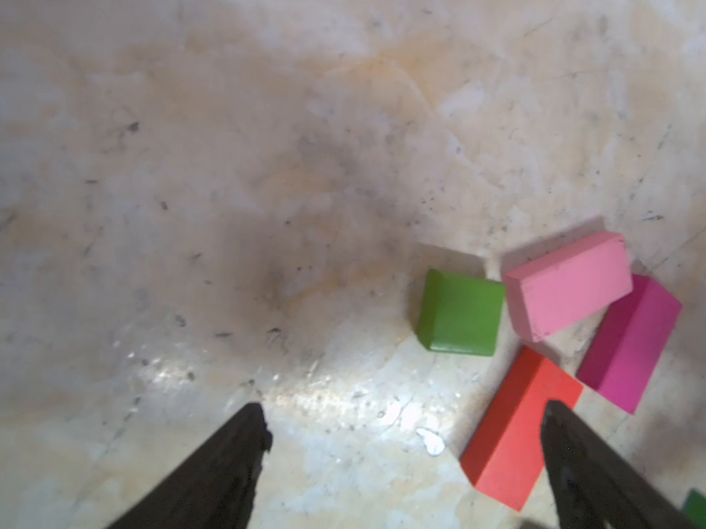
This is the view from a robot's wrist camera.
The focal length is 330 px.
How wide is the magenta rectangular block seen at <630, 344> from the gripper's point of view? Tell me briefly. Answer: Close to 33 mm.
Roughly how long would you say the magenta rectangular block seen at <630, 344> is? Tell me briefly. Answer: I make the magenta rectangular block seen at <630, 344> about 60 mm.
How much distance lies between the long red-orange rectangular block seen at <511, 430> and the magenta rectangular block seen at <630, 344>, point to point? Tell me briefly. Answer: I'd say 74 mm.
